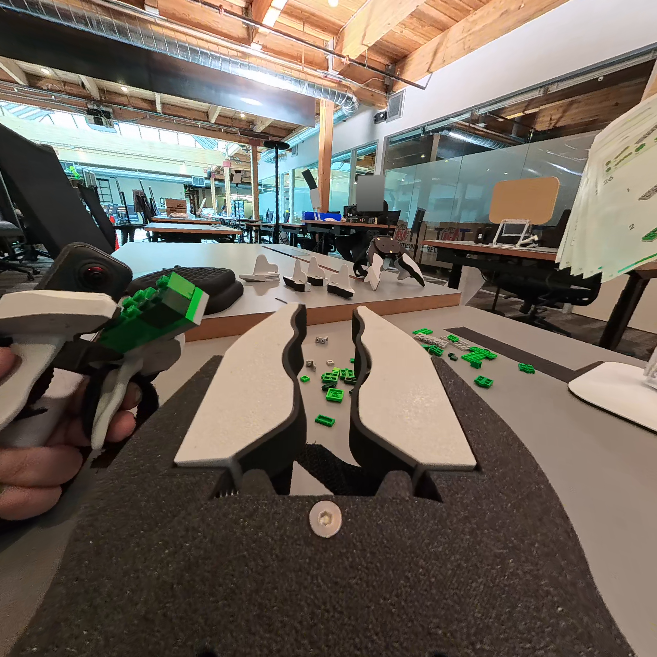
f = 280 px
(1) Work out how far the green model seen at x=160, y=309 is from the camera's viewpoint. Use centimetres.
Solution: 10.2 centimetres
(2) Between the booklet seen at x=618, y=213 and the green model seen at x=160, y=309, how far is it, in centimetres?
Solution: 41.4 centimetres
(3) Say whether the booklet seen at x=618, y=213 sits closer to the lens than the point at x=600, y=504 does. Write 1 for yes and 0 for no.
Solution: 0
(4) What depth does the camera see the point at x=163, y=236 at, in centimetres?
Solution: 244.1 centimetres
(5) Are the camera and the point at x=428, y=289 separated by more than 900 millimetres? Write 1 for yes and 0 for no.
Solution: 0
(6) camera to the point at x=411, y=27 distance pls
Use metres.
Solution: 3.874 metres
